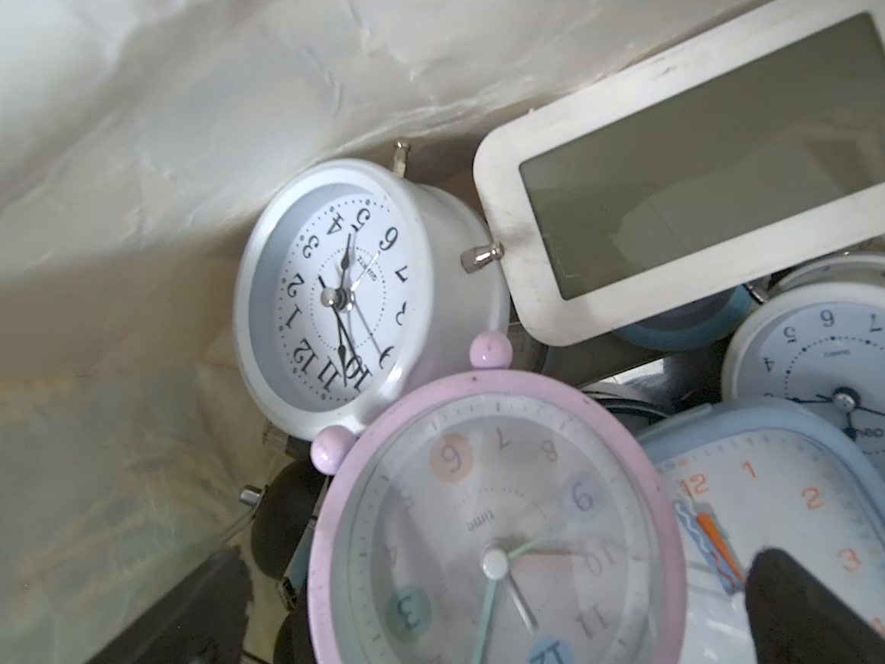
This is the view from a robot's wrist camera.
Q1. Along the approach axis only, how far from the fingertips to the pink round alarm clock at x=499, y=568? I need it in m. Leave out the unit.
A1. 0.021

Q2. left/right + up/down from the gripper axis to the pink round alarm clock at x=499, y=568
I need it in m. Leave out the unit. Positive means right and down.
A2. -0.001, 0.025

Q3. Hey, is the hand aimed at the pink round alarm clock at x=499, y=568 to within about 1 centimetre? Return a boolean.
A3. False

